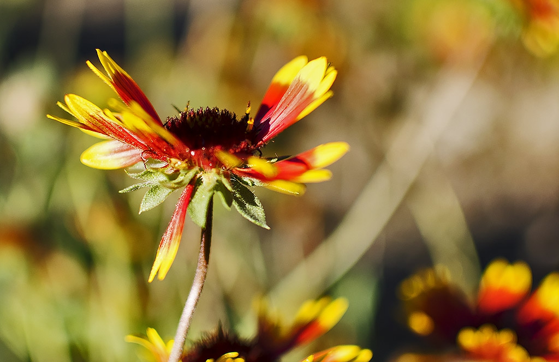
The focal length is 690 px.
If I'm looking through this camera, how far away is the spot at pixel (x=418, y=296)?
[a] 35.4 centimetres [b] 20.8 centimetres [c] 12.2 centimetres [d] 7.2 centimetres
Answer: b
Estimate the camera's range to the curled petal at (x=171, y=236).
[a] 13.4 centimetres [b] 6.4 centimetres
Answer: a
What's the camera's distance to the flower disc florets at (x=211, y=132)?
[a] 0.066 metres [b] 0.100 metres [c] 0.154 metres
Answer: c
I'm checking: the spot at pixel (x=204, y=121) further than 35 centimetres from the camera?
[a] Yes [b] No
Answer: b
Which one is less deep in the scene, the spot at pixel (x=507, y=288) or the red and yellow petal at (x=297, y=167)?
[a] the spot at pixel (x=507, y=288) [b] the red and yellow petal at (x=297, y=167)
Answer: b
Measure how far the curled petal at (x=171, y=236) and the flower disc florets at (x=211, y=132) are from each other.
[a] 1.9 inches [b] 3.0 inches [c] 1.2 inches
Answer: c
